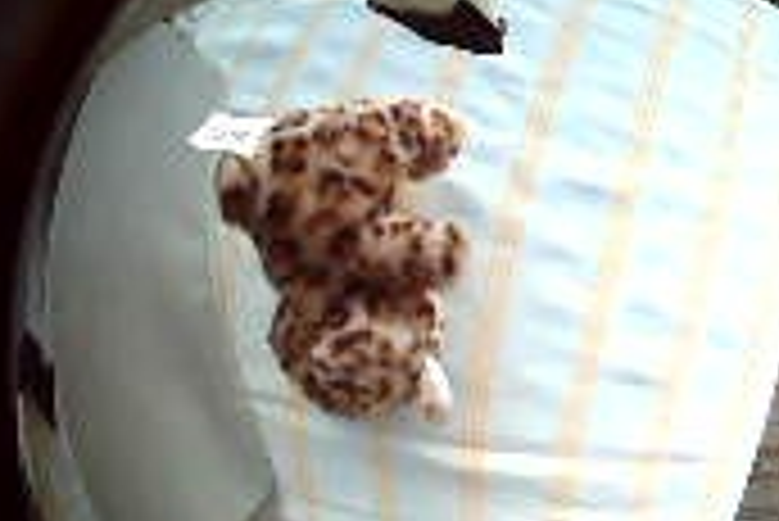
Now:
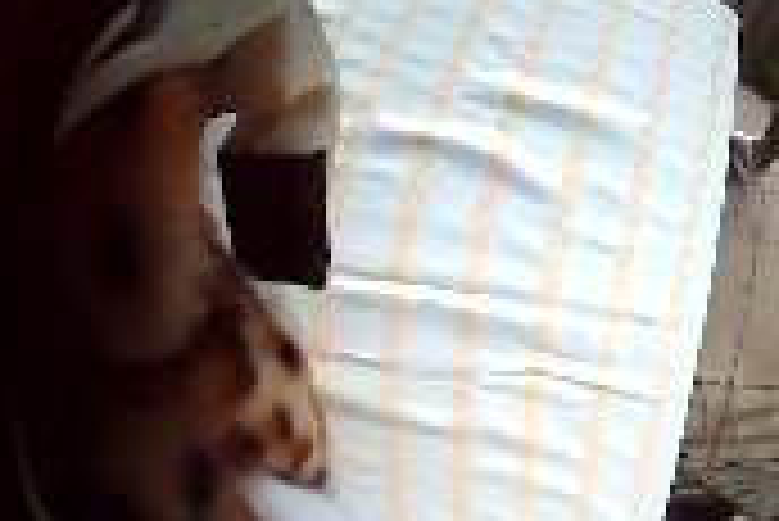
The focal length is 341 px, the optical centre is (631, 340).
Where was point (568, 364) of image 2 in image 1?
[595, 513]
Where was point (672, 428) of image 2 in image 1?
out of view
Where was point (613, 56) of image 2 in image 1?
[666, 101]
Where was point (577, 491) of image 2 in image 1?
out of view
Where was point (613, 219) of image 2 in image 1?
[660, 342]
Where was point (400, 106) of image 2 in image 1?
hidden
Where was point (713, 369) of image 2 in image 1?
hidden
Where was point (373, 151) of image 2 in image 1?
hidden
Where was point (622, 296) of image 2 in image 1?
[666, 436]
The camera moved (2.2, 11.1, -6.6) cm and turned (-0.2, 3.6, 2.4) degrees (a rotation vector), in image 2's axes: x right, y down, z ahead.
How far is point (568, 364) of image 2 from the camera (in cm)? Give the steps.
Match in image 1: (595, 513)
Lens distortion: too large to triangulate
Depth by eye ~ 30.9 cm
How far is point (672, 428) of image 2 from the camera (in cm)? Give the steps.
Match in image 1: out of view, so can't triangulate
Depth by eye ~ 36.7 cm
